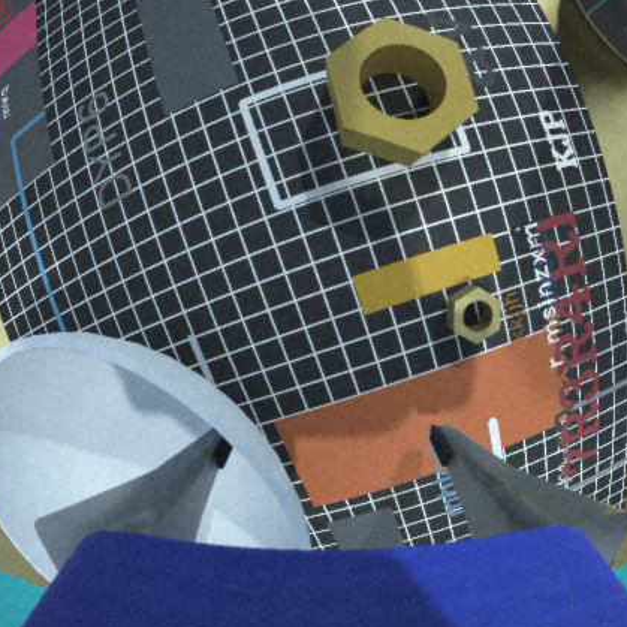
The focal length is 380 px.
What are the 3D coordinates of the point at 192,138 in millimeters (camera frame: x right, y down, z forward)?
(-41, -59, 112)

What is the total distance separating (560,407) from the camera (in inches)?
4.83

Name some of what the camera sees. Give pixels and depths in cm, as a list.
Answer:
- bowl (114,436): 13.2 cm
- nut (485,320): 11.4 cm

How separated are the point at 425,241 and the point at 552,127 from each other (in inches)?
2.61

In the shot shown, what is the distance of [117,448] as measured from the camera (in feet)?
0.44

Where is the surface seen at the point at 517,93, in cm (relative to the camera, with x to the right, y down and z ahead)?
(6.9, -7.8, 10.2)

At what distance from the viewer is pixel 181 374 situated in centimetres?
8.4

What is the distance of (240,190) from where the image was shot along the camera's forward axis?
115 mm

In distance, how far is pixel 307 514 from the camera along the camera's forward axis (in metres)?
0.14

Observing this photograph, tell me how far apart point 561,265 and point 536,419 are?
6.0 centimetres

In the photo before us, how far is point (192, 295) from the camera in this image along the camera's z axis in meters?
0.12

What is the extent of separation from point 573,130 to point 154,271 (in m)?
0.16

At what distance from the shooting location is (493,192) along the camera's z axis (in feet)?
0.36

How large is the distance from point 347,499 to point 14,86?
23.3 centimetres

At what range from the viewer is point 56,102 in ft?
0.36
